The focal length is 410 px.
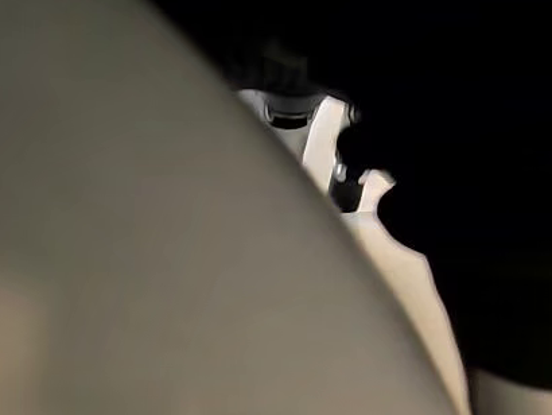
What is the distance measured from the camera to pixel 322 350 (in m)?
0.070

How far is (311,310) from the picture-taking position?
7.2 centimetres

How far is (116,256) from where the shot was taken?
0.060m

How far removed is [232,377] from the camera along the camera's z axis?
0.061 metres

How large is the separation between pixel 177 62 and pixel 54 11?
21mm

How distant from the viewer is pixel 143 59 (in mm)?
74

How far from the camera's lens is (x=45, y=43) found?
66 mm

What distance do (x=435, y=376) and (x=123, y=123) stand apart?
0.078 meters

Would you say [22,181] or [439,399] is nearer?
[22,181]

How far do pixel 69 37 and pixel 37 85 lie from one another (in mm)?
11

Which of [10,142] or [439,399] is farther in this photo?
[439,399]

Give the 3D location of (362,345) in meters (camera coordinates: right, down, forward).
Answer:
(0.016, 0.025, 0.074)

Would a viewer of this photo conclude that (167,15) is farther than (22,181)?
Yes

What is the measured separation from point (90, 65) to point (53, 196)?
0.078 feet

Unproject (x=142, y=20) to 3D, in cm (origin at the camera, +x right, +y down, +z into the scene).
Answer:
(-2.4, -3.3, 7.7)

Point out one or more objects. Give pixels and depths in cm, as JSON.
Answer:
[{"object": "white cloth", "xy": [61, 333], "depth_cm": 5.3}]

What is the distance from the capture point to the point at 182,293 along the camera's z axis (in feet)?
0.205

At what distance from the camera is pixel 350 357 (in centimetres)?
7.2
